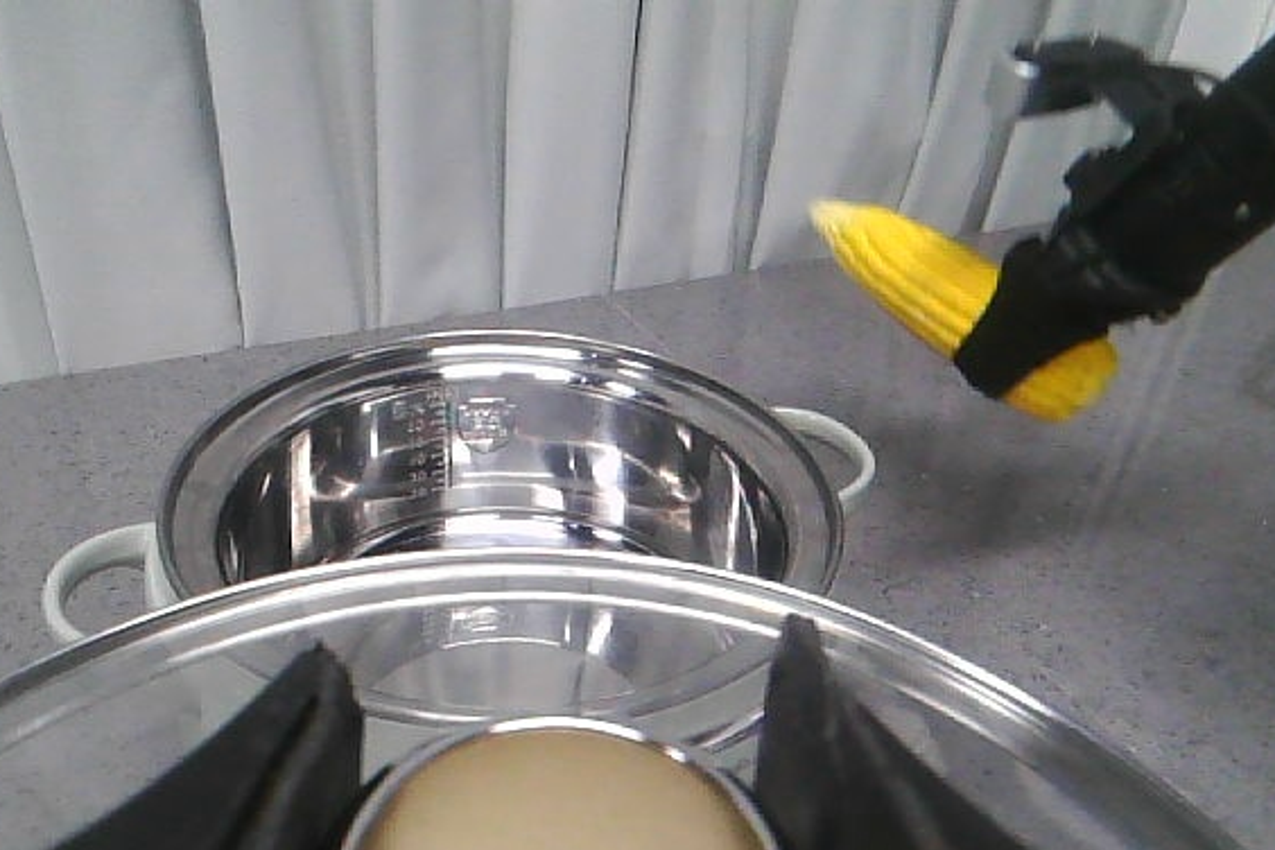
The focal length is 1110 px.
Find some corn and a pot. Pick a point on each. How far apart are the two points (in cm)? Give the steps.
Corn: pixel (930, 281), depth ≈ 52.8 cm
Pot: pixel (457, 439), depth ≈ 49.0 cm
Difference in the image plane ≈ 23.3 cm
Depth difference = 52.8 - 49.0 = 3.8 cm
Total distance = √(difference in the image plane² + depth difference²) = √(23.3² + 3.8²) = 23.6 cm
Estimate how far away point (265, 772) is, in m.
0.090
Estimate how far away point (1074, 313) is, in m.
0.460
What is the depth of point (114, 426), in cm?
66.6
